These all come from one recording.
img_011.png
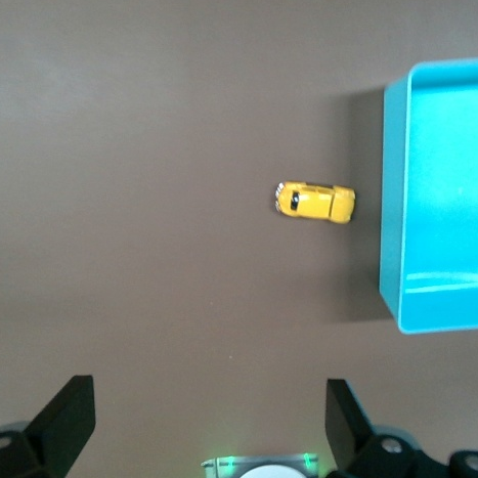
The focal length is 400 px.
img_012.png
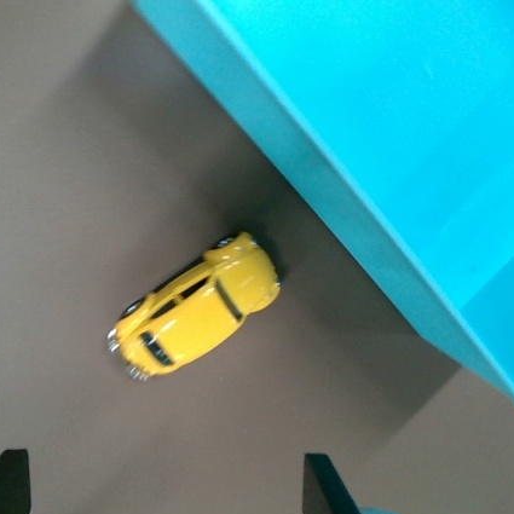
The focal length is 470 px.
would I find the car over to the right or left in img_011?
right
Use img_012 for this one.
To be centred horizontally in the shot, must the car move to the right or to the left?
right
